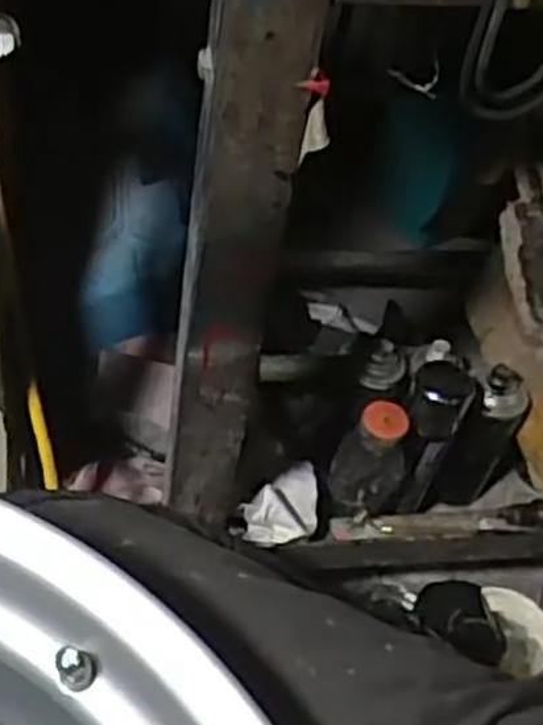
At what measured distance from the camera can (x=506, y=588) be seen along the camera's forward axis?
0.963 m

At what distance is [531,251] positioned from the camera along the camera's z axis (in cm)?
75.2

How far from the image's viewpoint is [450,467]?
97.5cm

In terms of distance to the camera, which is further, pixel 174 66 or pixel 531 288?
pixel 174 66

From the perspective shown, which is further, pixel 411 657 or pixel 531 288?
pixel 531 288

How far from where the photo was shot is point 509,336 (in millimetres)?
943

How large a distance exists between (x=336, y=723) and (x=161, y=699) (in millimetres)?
92

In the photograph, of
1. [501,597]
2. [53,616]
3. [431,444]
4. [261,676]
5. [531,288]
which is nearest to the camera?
[53,616]

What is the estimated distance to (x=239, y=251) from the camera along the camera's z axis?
0.519 meters

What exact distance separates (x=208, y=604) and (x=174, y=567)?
3.4 centimetres

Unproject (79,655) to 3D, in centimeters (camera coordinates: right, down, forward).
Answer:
(-7.9, 12.1, 38.8)

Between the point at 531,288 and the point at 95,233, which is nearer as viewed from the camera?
the point at 531,288

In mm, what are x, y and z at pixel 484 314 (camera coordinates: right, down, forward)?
(212, -48, 980)

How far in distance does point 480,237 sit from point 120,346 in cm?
45.9

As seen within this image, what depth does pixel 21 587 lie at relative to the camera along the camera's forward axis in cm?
40.8

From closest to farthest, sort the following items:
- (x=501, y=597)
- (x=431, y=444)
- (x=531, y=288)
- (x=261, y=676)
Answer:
(x=261, y=676) < (x=531, y=288) < (x=431, y=444) < (x=501, y=597)

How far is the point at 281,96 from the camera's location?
0.456 m

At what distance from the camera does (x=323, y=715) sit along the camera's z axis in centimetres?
44.0

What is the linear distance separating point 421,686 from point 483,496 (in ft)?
1.942

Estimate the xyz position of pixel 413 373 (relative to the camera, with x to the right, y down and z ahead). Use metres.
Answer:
(0.127, 0.010, 0.880)

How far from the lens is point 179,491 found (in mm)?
712

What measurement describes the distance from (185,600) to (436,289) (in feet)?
2.649

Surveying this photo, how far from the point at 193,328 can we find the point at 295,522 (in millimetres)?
266
